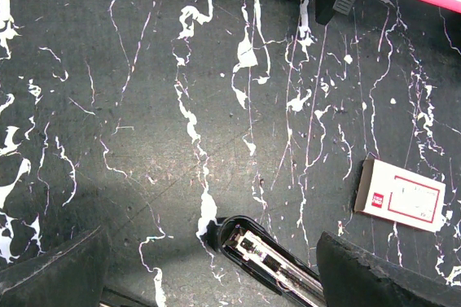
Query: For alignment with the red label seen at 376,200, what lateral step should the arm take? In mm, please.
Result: right by 117
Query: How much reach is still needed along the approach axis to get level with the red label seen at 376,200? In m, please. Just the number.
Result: 0.076
